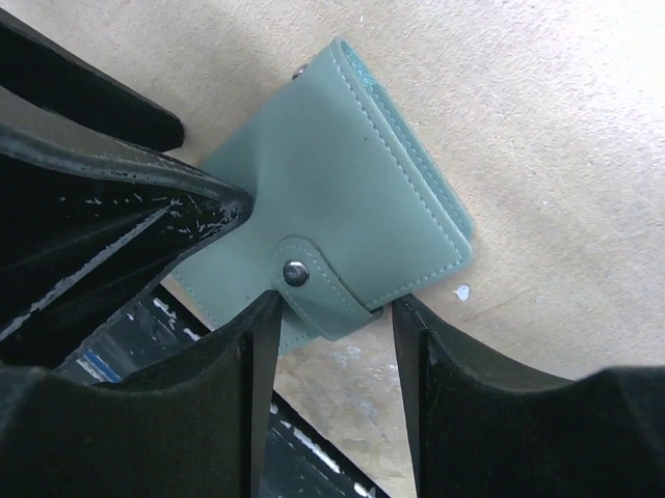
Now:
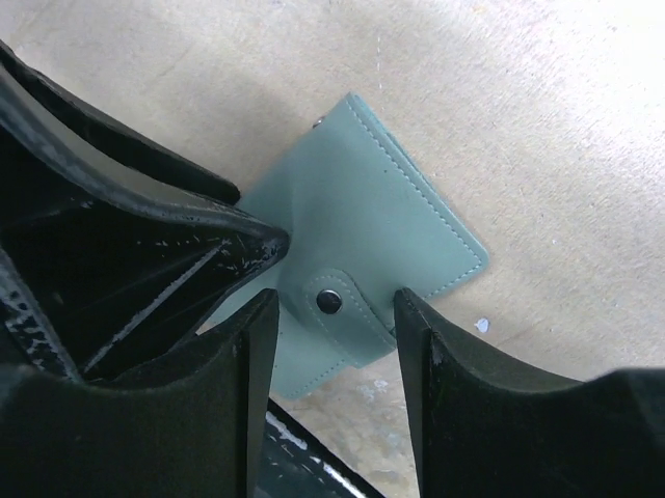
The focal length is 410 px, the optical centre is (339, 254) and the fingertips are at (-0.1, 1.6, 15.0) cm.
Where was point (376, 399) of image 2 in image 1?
[349, 366]
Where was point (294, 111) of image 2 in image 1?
[267, 47]
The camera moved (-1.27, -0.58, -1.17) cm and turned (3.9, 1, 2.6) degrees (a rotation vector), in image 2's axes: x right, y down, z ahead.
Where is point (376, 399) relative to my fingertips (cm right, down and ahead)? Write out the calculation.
Same point in image 1: (349, 366)
Lens distortion: small
With the camera's turn undone = (349, 366) rotated by (-3.9, -1, -2.6) degrees = (348, 396)
Shift in x = 348 − 376 = -28 px
Pixels from centre = 348 − 339 = 9 px
Depth = (focal length × move right − pixels from centre × move ahead) / shift = (410 × (-1.27) − 9 × (-1.17)) / (-28) = (-520.7 − (-10.53)) / (-28) = -510.17 / (-28) = 18.2 cm
Right of the camera = (x − centre x) × depth / focal length = (376 − 339) × 18.2 / 410 = 1.6 cm
Down from the camera = (y − centre y) × depth / focal length = (399 − 254) × 18.2 / 410 = 6.4 cm
Offset = (right, down, depth) − fingertips = (1.6, 6.4, 18.2) − (-0.1, 1.6, 15.0) = (1.7, 4.8, 3.2) cm
Is that point where the fingertips would close? no
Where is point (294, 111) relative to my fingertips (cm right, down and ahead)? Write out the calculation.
Same point in image 1: (267, 47)
Lens distortion: small
With the camera's turn undone = (267, 47) rotated by (-3.9, -1, -2.6) degrees = (253, 84)
Shift in x = 253 − 294 = -41 px
Pixels from centre = 253 − 339 = -86 px
Depth = (focal length × move right − pixels from centre × move ahead) / shift = (410 × (-1.27) − (-86) × (-1.17)) / (-41) = (-520.7 − 100.62) / (-41) = -621.32 / (-41) = 15.2 cm
Right of the camera = (x − centre x) × depth / focal length = (294 − 339) × 15.2 / 410 = -1.7 cm
Down from the camera = (y − centre y) × depth / focal length = (111 − 254) × 15.2 / 410 = -5.3 cm
Offset = (right, down, depth) − fingertips = (-1.7, -5.3, 15.2) − (-0.1, 1.6, 15.0) = (-1.6, -6.9, 0.2) cm
Is that point where the fingertips would close? no
